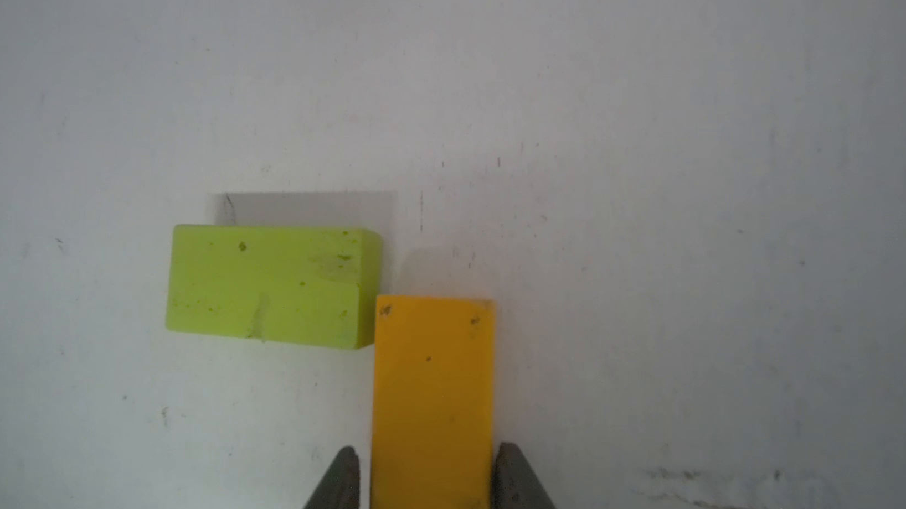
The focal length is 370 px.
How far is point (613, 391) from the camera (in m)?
0.087
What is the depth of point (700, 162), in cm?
8.6
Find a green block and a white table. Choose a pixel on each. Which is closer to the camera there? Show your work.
Green block: at (271, 286), depth ≈ 9.5 cm
White table: at (79, 82), depth ≈ 13.6 cm
Comparison: 9.5 < 13.6
Closer to the camera: green block
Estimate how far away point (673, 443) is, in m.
0.083
